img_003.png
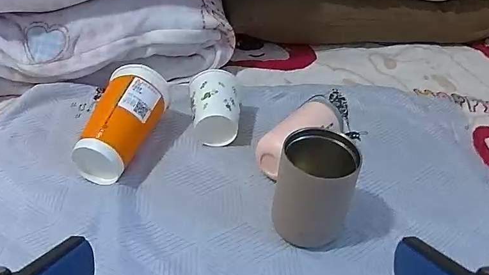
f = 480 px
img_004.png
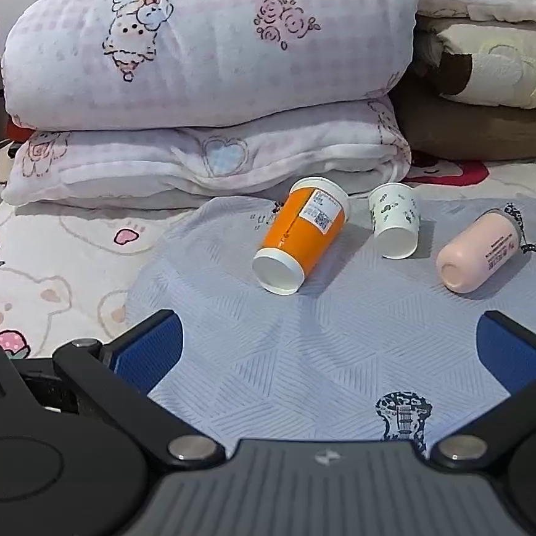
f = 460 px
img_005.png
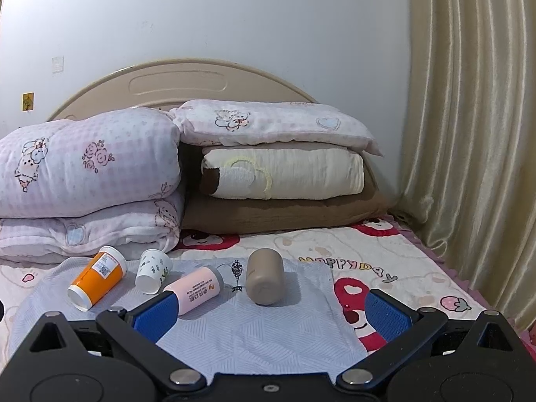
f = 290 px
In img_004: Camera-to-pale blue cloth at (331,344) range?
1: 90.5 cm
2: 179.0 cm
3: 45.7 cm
3
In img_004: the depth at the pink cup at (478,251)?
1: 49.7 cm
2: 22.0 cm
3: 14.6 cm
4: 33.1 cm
1
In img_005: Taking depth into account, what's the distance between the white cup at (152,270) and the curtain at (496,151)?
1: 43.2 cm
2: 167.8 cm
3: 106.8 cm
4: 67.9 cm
3
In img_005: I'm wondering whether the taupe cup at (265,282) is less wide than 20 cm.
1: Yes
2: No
1
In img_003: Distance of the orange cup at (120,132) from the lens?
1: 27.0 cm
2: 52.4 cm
2
